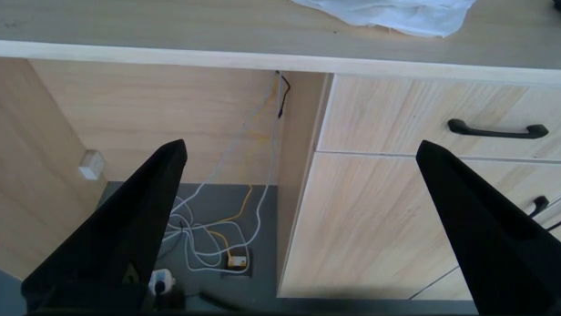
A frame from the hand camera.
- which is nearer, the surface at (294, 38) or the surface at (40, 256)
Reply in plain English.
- The surface at (294, 38) sits closer.
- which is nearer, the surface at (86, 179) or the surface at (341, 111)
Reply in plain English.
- The surface at (341, 111) sits closer.
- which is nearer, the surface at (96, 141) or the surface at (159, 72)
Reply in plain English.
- The surface at (159, 72) sits closer.
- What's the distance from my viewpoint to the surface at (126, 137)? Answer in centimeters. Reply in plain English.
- Its depth is about 104.1 centimeters.
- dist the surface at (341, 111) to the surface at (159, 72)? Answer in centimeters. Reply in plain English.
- Somewhere around 67.0 centimeters.
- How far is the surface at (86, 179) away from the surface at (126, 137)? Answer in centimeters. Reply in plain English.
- Somewhere around 22.6 centimeters.
